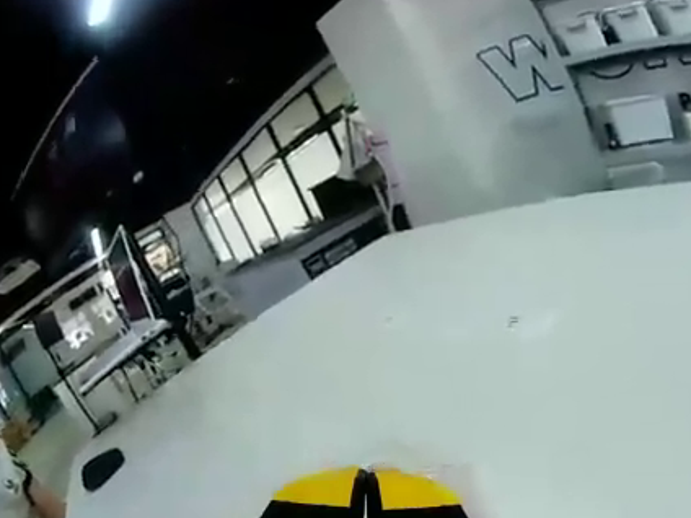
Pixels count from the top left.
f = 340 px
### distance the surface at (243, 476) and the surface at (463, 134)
2.53 m or so.

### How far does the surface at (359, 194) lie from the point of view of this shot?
Estimated at 3.43 m.

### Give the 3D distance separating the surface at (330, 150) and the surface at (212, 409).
I get 3.80 m.

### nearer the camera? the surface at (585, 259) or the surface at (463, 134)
The surface at (585, 259), I think.

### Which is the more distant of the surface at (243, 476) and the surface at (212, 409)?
The surface at (212, 409) is the farther one.

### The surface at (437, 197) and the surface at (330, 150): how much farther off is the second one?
By about 1.29 m.

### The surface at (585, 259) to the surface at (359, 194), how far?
That's roughly 3.09 m.

